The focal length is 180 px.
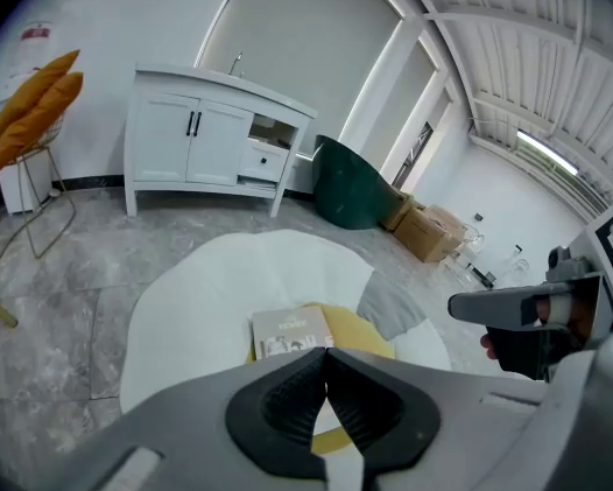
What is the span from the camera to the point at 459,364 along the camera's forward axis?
672mm

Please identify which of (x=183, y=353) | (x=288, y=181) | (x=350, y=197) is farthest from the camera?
(x=288, y=181)

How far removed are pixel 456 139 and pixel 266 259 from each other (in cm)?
405.5

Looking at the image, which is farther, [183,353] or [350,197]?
[350,197]

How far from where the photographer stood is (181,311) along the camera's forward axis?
0.317 m

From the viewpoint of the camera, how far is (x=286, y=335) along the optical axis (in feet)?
1.112

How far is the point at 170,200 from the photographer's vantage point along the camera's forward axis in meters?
1.036

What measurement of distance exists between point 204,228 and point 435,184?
3959mm

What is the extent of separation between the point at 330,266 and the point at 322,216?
107.8 cm

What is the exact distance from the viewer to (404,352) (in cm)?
40.8

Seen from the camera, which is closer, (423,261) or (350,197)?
(350,197)

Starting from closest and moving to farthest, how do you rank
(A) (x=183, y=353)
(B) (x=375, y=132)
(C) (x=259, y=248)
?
(A) (x=183, y=353), (C) (x=259, y=248), (B) (x=375, y=132)

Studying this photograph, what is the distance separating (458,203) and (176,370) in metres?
4.739

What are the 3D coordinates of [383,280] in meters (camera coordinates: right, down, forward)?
(0.315, 0.140, 0.664)

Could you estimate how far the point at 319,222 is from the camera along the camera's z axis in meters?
1.560

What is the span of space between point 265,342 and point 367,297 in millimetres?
400

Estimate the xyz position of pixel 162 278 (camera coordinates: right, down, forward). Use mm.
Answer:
(-329, 65, 343)

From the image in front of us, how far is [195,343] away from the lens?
288 mm

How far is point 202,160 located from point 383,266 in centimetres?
140.2

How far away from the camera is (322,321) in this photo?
38.5 centimetres

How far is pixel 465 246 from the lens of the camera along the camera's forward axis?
2.605 m

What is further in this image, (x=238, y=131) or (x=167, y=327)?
(x=238, y=131)

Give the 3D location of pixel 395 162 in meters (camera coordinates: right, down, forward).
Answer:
(1.265, -1.242, 2.292)
